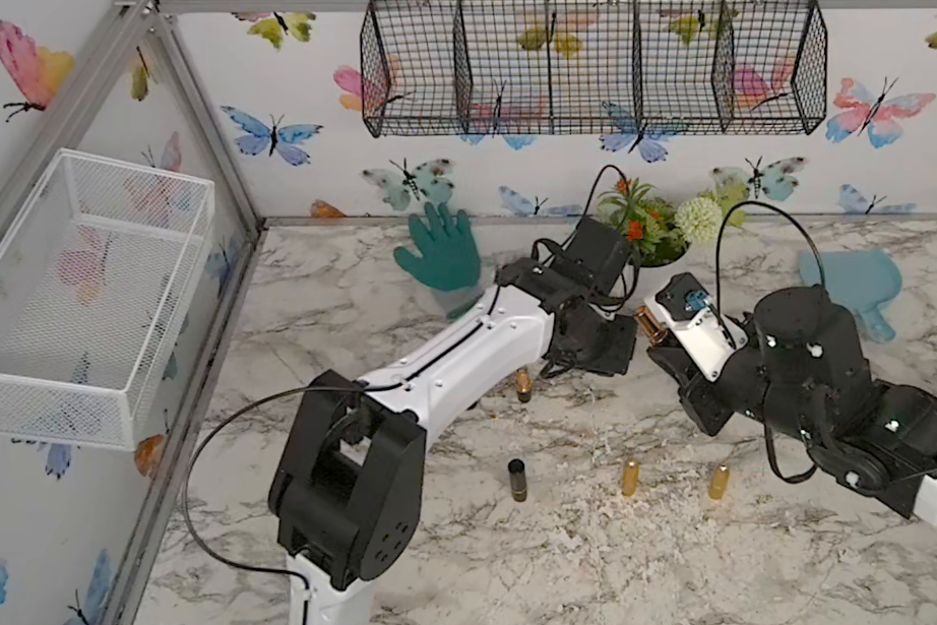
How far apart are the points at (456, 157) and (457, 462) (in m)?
0.478
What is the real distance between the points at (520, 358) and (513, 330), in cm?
3.5
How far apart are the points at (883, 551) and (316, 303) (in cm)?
83.8
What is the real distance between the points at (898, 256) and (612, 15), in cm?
58.4
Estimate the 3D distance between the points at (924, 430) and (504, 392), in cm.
60.1
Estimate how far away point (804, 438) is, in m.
0.596
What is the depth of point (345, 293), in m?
1.144
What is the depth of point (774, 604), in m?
0.860
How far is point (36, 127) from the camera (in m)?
0.771
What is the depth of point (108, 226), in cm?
82.0
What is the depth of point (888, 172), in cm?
118.7
